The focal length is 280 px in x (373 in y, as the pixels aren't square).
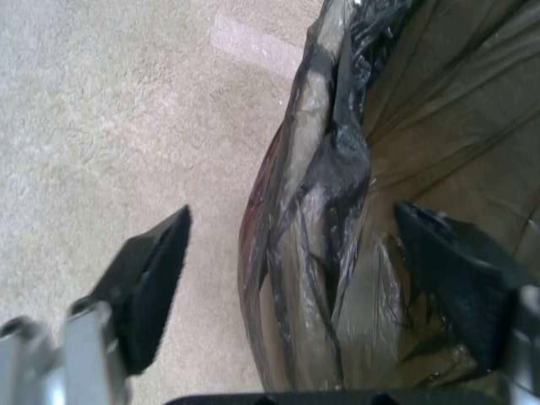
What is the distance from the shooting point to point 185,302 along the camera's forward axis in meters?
0.309

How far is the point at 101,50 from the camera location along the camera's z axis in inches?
13.49

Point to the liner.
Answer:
[314,226]

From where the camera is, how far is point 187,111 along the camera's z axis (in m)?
0.353

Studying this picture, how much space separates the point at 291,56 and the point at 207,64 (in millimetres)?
123

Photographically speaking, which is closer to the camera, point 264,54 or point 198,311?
point 198,311

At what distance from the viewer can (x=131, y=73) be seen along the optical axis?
0.346 m

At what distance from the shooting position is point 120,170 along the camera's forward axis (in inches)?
12.68

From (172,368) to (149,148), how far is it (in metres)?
0.193

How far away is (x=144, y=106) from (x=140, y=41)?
69mm

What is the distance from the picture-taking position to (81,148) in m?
0.318

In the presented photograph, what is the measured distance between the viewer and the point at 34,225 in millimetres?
292

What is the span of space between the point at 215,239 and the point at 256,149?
0.341 ft

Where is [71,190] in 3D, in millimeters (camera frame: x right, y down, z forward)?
(-224, -14, 307)

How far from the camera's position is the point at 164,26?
36.6cm

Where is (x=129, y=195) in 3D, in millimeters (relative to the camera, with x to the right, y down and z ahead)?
(-163, -9, 319)
